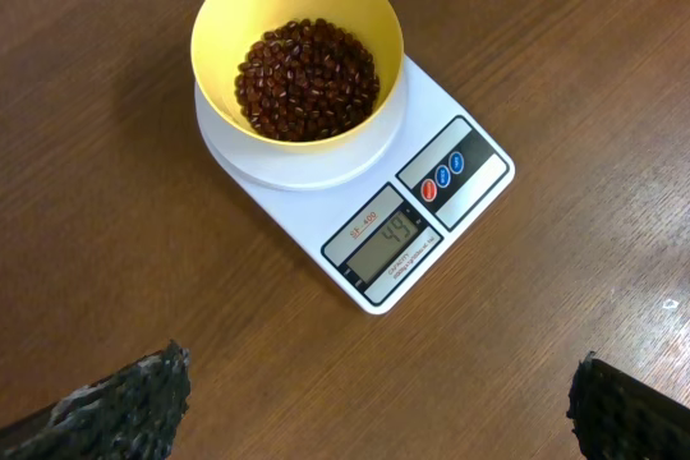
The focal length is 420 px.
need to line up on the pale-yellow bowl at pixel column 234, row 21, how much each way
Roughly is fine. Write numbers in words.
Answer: left by nine centimetres, then up by eight centimetres
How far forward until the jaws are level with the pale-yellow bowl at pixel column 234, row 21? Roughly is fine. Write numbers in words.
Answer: twenty-one centimetres
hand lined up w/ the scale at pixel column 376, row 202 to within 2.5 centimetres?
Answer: nope
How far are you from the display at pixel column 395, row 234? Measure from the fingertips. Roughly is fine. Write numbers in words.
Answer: nineteen centimetres
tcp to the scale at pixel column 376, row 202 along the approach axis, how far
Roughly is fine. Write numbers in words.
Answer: twenty centimetres
